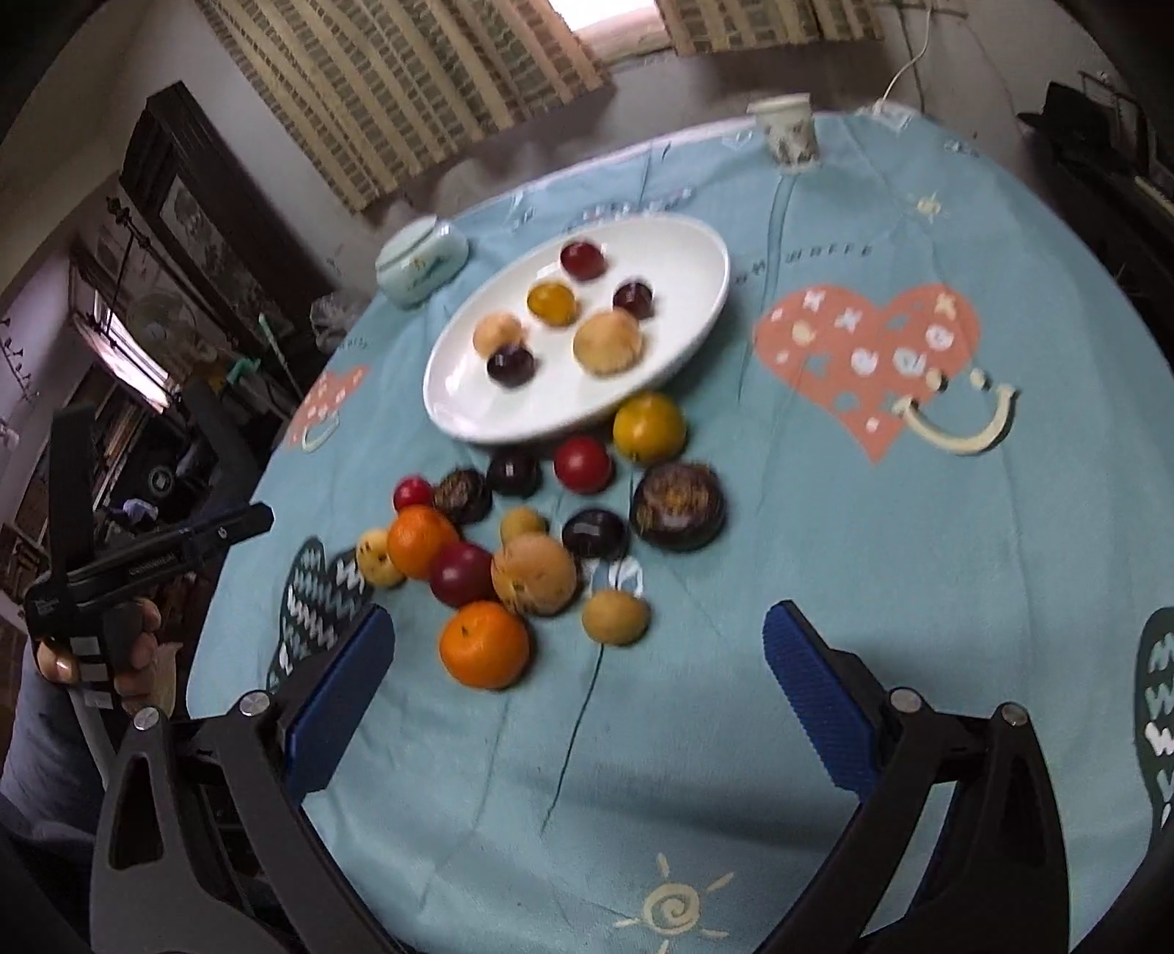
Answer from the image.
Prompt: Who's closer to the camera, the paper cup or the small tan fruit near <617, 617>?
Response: The small tan fruit.

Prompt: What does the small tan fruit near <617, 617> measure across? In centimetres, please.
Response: 2.9 centimetres.

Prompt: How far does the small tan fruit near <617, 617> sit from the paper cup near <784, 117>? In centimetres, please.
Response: 47.2 centimetres.

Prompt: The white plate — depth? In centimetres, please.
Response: 32.4 centimetres.

